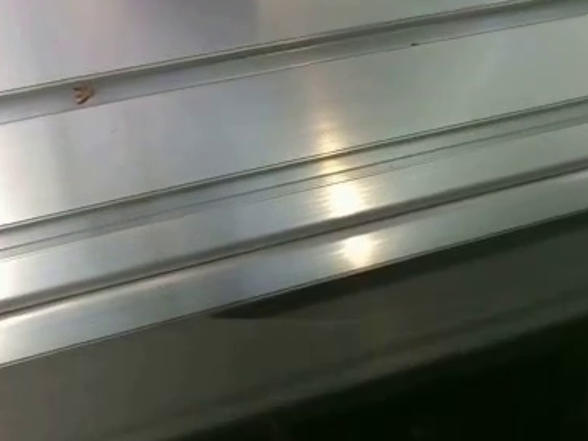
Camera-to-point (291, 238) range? 21.8 centimetres
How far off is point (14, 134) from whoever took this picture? 19.3 centimetres
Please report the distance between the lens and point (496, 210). 23.5 centimetres
